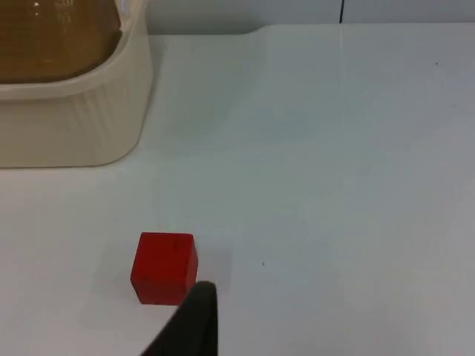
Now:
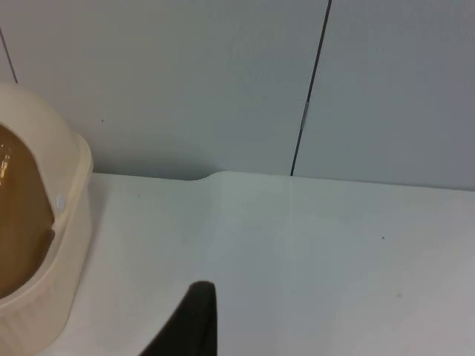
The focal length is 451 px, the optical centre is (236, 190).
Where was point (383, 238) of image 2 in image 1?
[437, 64]
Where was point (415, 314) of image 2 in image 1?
[472, 119]
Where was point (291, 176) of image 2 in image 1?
[340, 23]
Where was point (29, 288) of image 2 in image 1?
[104, 67]
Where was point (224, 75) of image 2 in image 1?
out of view
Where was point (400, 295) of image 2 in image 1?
[456, 106]
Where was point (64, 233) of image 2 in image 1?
[129, 34]
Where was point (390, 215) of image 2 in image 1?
[445, 47]
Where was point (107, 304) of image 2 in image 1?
[172, 126]
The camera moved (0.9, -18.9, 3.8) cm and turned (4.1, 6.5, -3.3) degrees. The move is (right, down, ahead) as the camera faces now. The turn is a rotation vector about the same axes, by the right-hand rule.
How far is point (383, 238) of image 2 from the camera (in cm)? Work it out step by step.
In image 1: (437, 64)
Lens distortion: small
Corrected for the turn = (437, 64) rotated by (-4.1, -6.5, 3.3) degrees = (381, 112)
Parallax in y = 112 - 238 = -126 px
Pixels from centre = 112 - 190 = -78 px
Depth = (focal length * move down - pixels from centre * move ahead) / parallax = (451 * (-18.9) - (-78) * 3.8) / (-126) = (-8523.9 - (-296.4)) / (-126) = -8227.5 / (-126) = 65.3 cm
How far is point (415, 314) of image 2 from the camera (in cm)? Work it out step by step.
In image 1: (472, 119)
Lens distortion: small
Corrected for the turn = (472, 119) rotated by (-4.1, -6.5, 3.3) degrees = (411, 166)
Parallax in y = 166 - 314 = -148 px
Pixels from centre = 166 - 190 = -24 px
Depth = (focal length * move down - pixels from centre * move ahead) / parallax = (451 * (-18.9) - (-24) * 3.8) / (-148) = (-8523.9 - (-91.2)) / (-148) = -8432.7 / (-148) = 57.0 cm
